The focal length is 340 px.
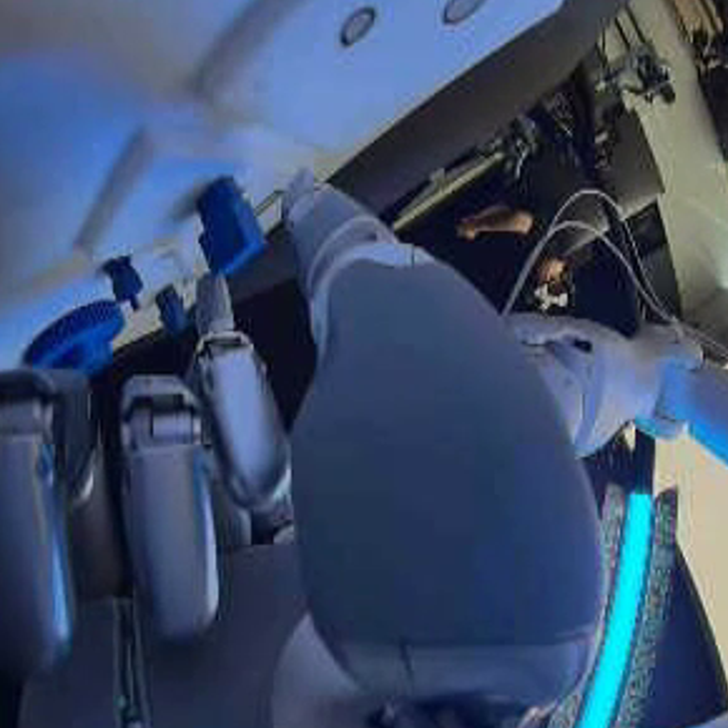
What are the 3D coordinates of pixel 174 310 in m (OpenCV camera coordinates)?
(-0.128, -0.029, 0.206)

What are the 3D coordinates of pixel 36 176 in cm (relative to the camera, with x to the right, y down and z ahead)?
(-7.6, -3.6, 5.0)

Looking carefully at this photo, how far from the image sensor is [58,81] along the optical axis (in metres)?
0.038

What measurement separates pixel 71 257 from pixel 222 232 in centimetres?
5.8

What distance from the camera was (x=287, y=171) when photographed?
0.148m

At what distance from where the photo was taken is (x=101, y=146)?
0.201ft

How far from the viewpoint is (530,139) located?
1111 millimetres

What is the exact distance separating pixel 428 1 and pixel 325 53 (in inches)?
1.45

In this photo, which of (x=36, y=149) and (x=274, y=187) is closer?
(x=36, y=149)

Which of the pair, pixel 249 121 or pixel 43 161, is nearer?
pixel 43 161

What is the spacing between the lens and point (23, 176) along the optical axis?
0.153 ft

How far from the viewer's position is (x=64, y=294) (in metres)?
0.107

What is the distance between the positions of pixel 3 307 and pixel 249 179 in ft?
0.353

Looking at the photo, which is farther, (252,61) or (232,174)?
(232,174)

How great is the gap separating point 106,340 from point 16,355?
0.052 metres

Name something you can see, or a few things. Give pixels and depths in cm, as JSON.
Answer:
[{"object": "board", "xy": [91, 21], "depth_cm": 3.4}]

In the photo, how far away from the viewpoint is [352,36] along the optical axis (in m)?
0.082

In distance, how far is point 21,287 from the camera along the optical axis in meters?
0.076
